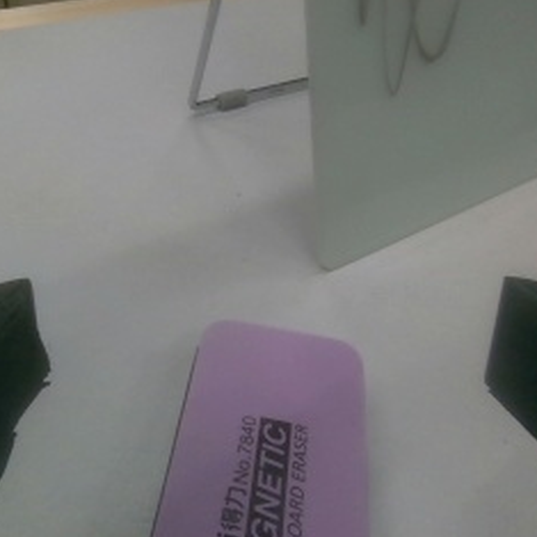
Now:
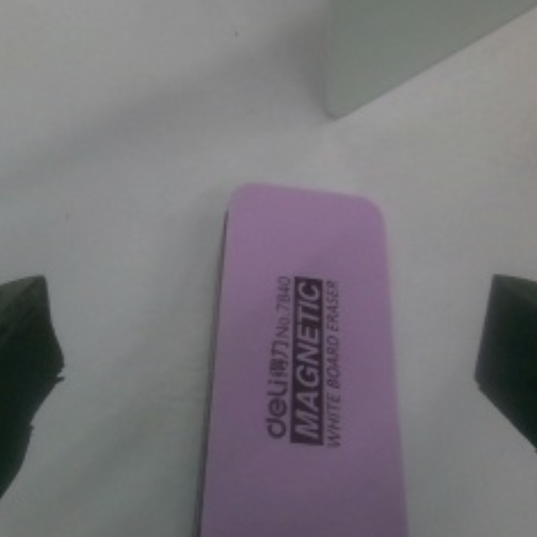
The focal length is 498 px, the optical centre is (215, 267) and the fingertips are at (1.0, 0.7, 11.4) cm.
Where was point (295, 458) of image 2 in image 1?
out of view
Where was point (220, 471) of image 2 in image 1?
out of view
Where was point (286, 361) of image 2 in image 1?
[241, 511]
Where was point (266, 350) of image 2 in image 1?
[219, 497]
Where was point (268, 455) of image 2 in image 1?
out of view
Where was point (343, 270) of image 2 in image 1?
[315, 415]
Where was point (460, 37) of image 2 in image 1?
[451, 205]
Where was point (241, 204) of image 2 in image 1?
[212, 340]
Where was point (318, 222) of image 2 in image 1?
[292, 363]
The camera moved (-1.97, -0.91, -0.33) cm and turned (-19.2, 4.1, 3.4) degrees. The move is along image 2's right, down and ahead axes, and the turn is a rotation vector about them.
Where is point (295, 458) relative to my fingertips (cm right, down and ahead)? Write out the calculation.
In image 1: out of view, so can't triangulate
Depth by eye ≈ 12.3 cm
Right of the camera = (x - centre x) · depth / focal length = (295 - 215) · 12.3 / 498 = 2.0 cm
Down from the camera = (y - centre y) · depth / focal length = (458 - 267) · 12.3 / 498 = 4.7 cm
From the fingertips = (right, down, depth) - fingertips = (2.0, 4.7, 12.3) - (1.0, 0.7, 11.4) = (1.0, 4.0, 0.9) cm
Would the fingertips close on that exact spot? no
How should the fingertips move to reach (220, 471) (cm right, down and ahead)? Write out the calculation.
In image 1: out of view, so can't triangulate
Depth by eye ≈ 12.0 cm
Right of the camera = (x - centre x) · depth / focal length = (220 - 215) · 12.0 / 498 = 0.1 cm
Down from the camera = (y - centre y) · depth / focal length = (471 - 267) · 12.0 / 498 = 4.9 cm
From the fingertips = (right, down, depth) - fingertips = (0.1, 4.9, 12.0) - (1.0, 0.7, 11.4) = (-0.9, 4.2, 0.6) cm
Would the fingertips close on that exact spot? no
